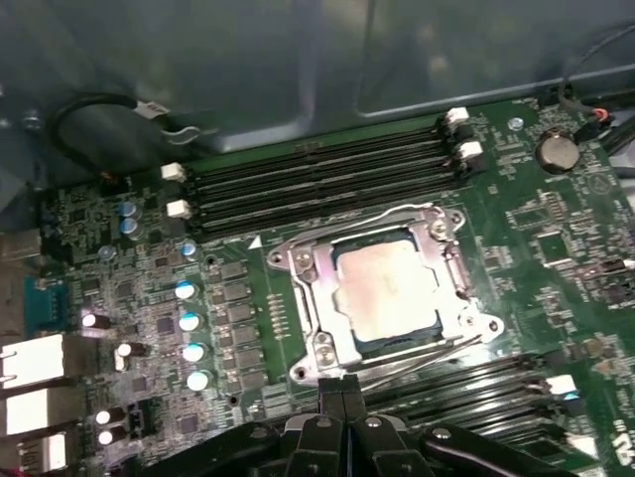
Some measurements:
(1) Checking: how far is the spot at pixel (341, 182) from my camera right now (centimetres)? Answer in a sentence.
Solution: Seen from the camera, the spot at pixel (341, 182) lies at a depth of 20.5 cm.
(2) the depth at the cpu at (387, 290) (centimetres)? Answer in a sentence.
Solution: The camera sees the cpu at (387, 290) at a depth of 18.4 cm.
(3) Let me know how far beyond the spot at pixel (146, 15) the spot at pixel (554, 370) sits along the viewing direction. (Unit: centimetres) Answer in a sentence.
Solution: Seen from the camera, the spot at pixel (554, 370) lies further off than the spot at pixel (146, 15) by about 3.8 cm.
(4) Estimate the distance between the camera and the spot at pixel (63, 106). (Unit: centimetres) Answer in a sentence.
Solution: The distance between the lens and the spot at pixel (63, 106) is 15.0 cm.
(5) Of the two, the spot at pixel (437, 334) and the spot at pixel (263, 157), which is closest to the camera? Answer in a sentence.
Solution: Between the spot at pixel (437, 334) and the spot at pixel (263, 157), the one closer to the camera is the spot at pixel (437, 334).
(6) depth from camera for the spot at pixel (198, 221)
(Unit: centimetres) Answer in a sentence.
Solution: As far as I can tell, the spot at pixel (198, 221) is 19.1 cm from the camera.
